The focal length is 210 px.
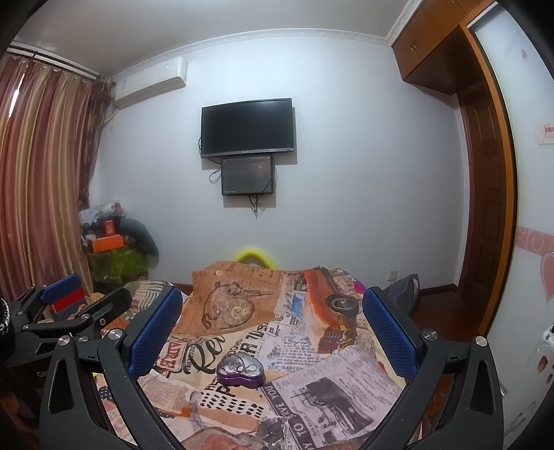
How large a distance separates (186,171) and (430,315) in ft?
7.88

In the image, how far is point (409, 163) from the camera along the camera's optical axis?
4.771 feet

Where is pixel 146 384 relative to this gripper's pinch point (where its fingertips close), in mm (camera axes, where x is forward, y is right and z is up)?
(175, -262, -293)

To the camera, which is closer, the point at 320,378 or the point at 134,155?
the point at 320,378

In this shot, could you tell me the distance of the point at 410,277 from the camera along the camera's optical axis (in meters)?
1.45

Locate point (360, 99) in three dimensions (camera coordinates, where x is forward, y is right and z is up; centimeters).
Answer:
(140.9, 74.4, 105.8)

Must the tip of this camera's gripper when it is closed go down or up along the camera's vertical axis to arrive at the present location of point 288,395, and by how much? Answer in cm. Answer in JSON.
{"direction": "down", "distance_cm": 29.1}

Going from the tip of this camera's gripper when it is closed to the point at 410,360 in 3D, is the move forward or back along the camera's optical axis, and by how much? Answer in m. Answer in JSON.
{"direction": "back", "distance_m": 0.067}

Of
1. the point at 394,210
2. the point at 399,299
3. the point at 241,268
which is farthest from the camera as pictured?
the point at 394,210

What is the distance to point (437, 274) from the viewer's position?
1.59 meters

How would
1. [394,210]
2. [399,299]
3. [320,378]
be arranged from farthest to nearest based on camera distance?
[394,210] > [399,299] > [320,378]

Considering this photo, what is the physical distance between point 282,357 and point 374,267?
1.46 meters

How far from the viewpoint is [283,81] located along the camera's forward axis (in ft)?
4.75

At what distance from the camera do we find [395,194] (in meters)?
1.51

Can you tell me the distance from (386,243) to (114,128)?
2.86 m

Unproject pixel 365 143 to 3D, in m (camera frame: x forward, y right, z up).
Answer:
(1.474, 0.750, 0.670)

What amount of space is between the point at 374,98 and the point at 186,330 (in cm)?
201.7

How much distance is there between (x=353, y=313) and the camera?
745 mm

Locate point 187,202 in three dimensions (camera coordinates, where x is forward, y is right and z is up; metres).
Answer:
(1.683, -0.684, 0.216)

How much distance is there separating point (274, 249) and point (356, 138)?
1095 mm

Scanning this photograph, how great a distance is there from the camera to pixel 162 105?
1562 millimetres

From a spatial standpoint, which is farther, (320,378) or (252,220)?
(252,220)

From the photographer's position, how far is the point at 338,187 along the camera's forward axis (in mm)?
1555

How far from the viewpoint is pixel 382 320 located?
0.09 m

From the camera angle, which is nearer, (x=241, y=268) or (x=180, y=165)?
(x=241, y=268)

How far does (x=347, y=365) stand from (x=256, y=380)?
21.1 centimetres

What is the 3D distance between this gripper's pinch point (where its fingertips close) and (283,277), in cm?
93.9
